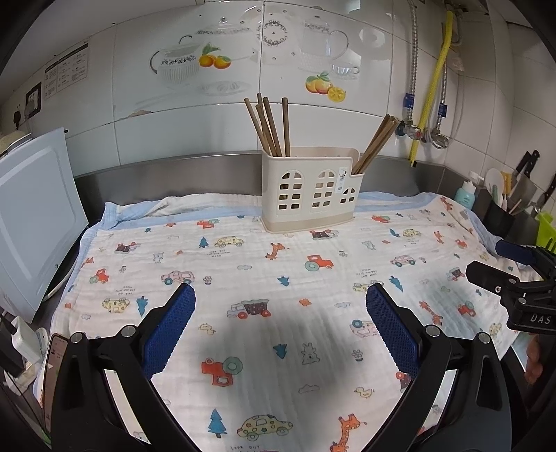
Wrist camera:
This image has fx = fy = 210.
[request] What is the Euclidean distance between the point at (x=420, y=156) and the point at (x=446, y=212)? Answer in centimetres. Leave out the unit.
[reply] 19.4
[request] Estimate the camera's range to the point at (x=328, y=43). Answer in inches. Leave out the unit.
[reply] 13.3
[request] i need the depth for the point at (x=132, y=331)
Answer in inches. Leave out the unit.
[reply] 2.5
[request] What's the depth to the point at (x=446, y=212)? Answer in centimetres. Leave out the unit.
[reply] 49.8
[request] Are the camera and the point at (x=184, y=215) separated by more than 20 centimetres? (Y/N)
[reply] Y.
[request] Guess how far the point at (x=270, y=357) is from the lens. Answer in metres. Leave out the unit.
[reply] 0.201
